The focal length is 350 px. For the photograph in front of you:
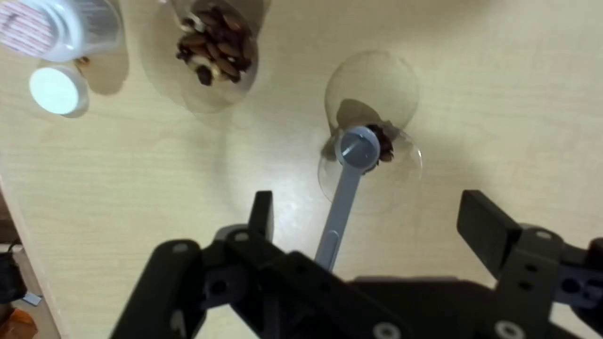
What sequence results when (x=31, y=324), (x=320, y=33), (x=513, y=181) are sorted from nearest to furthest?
(x=320, y=33), (x=513, y=181), (x=31, y=324)

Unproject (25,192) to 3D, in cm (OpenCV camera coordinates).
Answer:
(-31.3, 2.5, 39.0)

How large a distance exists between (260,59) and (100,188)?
233 mm

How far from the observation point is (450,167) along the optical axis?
367 mm

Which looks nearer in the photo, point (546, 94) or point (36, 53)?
point (36, 53)

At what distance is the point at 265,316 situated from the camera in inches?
3.88

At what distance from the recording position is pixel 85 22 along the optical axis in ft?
0.87

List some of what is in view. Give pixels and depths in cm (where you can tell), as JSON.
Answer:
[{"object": "clear cup", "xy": [400, 175]}, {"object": "grey measuring spoon", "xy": [340, 206], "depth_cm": 30.8}]

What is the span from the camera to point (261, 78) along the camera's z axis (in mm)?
332

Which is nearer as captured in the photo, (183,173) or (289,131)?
(289,131)

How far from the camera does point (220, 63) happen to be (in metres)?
0.29

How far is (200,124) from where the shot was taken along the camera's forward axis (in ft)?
1.16

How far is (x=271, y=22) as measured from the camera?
31.0cm

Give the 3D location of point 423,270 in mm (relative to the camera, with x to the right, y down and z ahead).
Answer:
(148, 125, 428)

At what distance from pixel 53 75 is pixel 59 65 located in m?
0.02

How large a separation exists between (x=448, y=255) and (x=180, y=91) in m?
0.35

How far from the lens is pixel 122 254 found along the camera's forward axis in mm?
425

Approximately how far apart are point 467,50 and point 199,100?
257 mm
